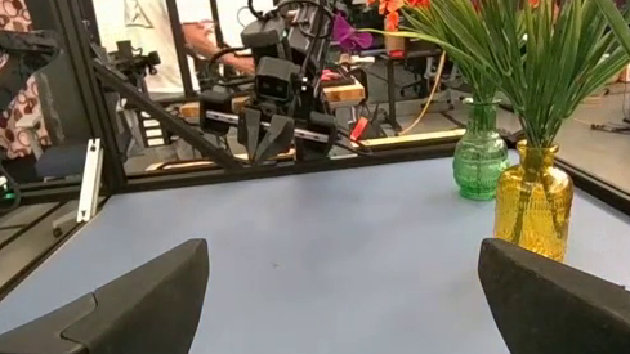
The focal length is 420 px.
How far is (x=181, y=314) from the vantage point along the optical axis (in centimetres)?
8.8

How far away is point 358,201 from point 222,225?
0.191 meters

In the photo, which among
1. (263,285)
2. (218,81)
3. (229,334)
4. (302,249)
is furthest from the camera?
(218,81)

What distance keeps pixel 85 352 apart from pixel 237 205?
0.577 m

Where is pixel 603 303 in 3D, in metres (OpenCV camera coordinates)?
(0.049, 0.021, 0.070)

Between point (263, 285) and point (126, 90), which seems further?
point (126, 90)

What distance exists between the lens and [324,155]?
739mm

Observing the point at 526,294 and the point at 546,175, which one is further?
the point at 546,175

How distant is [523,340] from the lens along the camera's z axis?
89 millimetres

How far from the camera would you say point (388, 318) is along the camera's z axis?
346mm

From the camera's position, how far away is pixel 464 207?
52.4 centimetres

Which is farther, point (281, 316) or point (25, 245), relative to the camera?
point (25, 245)

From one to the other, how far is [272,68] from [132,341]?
1.622 feet

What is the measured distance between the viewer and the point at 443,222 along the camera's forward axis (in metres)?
0.497

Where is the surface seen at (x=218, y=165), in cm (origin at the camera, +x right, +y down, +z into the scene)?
(-17.5, -2.1, 76.2)

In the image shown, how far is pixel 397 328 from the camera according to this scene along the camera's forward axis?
1.093 ft

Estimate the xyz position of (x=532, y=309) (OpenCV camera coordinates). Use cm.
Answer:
(4.5, 2.8, 8.5)

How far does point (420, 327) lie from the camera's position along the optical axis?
332 millimetres

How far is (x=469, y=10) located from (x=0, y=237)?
70.8 centimetres

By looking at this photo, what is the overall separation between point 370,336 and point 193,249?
26.7 cm

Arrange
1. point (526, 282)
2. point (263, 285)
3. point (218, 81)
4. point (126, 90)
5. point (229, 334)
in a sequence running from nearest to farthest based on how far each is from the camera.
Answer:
1. point (526, 282)
2. point (229, 334)
3. point (263, 285)
4. point (218, 81)
5. point (126, 90)

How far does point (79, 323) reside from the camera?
62 millimetres

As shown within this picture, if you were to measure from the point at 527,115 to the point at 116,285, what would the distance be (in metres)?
0.359
